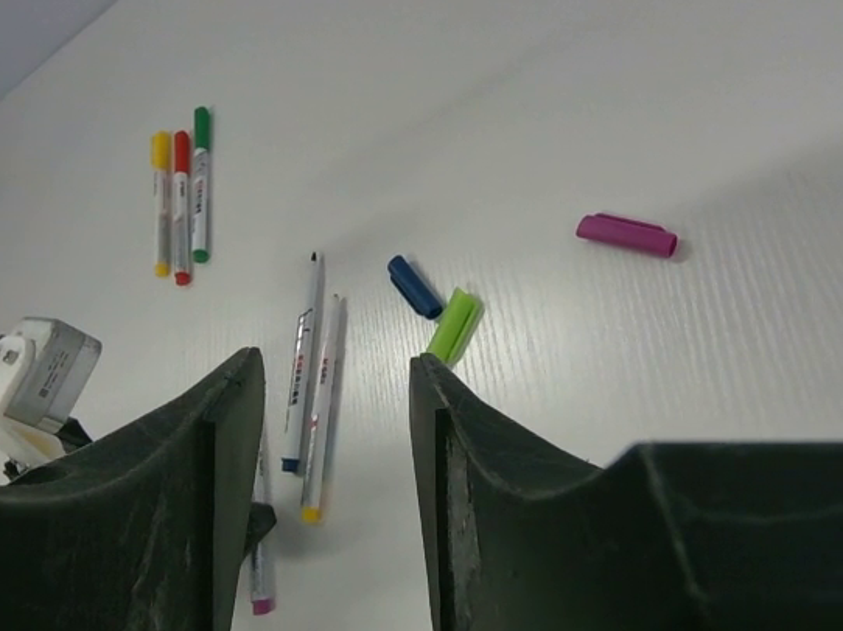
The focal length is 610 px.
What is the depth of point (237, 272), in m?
0.433
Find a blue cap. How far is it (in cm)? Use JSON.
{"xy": [405, 278], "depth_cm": 33.6}
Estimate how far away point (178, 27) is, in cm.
58.5
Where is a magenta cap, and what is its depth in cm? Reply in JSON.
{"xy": [605, 229], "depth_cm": 28.0}
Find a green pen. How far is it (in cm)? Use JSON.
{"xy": [201, 117], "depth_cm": 50.4}
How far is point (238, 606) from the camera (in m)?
0.351
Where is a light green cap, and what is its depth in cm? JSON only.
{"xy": [464, 310], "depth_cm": 31.2}
